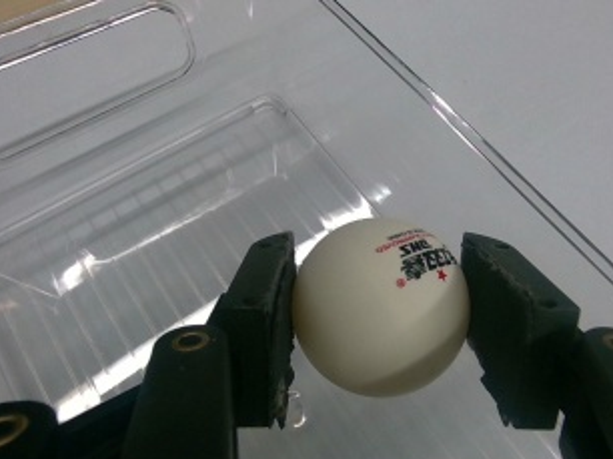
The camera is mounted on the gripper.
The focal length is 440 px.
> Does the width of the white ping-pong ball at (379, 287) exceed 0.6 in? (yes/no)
Yes.
